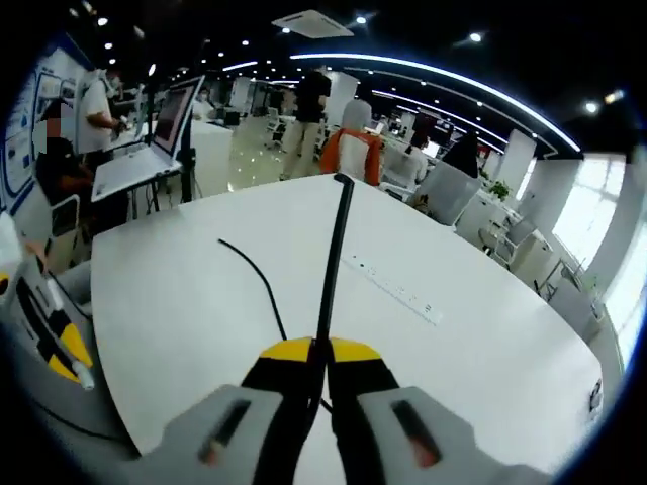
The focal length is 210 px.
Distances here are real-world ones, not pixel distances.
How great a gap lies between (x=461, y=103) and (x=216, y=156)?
573.8cm

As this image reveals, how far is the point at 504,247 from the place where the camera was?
1924mm

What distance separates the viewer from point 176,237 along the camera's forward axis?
0.45 m

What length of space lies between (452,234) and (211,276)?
93.2cm

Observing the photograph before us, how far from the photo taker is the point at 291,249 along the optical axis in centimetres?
51.8

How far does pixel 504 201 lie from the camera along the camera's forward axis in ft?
7.71

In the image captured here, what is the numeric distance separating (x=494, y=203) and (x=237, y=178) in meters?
3.67

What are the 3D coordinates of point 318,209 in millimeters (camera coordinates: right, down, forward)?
(-19, -120, 723)

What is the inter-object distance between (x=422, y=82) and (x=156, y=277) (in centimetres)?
612.0

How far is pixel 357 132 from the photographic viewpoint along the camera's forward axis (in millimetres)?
2141

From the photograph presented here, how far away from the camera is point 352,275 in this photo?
0.49m

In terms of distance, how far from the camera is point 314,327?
13.91 inches

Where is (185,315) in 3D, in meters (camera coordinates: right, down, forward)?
(-0.243, 0.124, 0.299)

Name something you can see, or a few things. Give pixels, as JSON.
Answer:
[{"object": "cable", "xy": [334, 258]}]

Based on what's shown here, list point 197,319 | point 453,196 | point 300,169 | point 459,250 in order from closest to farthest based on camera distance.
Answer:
point 197,319 → point 459,250 → point 453,196 → point 300,169

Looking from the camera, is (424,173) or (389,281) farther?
(424,173)

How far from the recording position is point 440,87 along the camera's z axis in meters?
3.59

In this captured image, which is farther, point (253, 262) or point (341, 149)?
point (341, 149)
